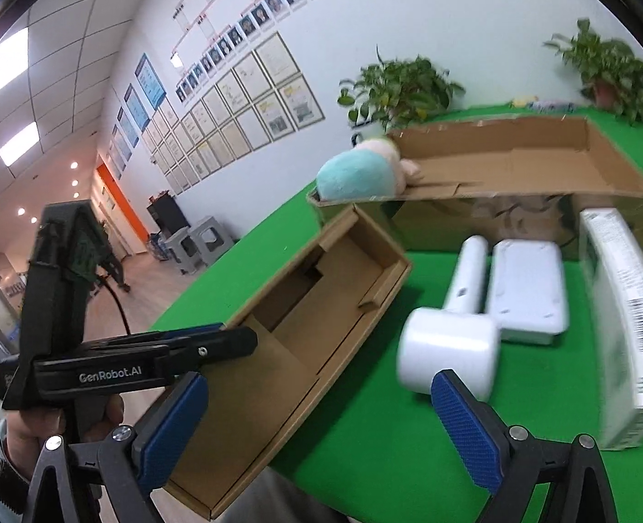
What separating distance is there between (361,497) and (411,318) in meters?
0.132

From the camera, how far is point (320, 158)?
207.4cm

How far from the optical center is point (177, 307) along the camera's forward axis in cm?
52.9

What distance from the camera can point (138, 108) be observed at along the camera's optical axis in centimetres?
310.3

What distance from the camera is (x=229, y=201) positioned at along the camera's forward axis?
3246mm

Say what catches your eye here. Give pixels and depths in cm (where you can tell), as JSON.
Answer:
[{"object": "long white-green box", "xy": [629, 313]}, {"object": "white hair dryer", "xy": [450, 349], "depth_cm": 15.8}, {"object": "narrow box", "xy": [299, 322], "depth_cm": 21.1}, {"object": "flat white case", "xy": [528, 290], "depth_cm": 18.5}]

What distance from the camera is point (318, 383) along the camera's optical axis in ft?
0.642

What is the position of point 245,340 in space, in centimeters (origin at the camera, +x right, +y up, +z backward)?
(-4.6, -4.7, -16.1)

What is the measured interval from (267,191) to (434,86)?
76.17 inches

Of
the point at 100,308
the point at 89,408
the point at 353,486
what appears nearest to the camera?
the point at 89,408

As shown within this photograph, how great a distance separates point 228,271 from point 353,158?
32.3cm

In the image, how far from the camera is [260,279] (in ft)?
1.466

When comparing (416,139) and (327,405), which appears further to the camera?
(416,139)

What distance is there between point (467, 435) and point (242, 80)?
255.6 cm

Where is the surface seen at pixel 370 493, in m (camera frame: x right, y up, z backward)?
(0.034, -0.153, -0.140)

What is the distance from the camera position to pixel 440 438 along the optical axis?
0.152 m

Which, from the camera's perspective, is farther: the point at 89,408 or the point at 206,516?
the point at 206,516

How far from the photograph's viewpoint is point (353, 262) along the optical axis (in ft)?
0.818
